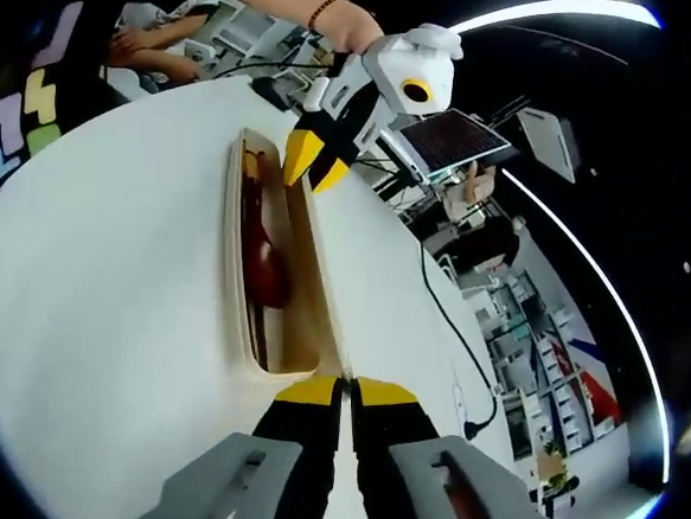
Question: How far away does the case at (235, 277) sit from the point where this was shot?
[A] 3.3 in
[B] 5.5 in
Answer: [B] 5.5 in

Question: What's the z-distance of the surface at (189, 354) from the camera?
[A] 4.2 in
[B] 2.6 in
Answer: [A] 4.2 in

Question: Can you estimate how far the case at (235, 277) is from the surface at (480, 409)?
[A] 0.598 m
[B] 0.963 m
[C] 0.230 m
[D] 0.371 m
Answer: [A] 0.598 m

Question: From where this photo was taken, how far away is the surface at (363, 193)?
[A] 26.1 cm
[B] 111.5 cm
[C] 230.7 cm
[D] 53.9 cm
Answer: [D] 53.9 cm

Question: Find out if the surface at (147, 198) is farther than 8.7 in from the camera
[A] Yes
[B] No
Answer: [B] No

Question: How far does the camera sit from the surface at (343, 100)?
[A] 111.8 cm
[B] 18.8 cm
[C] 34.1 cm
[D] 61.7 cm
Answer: [B] 18.8 cm

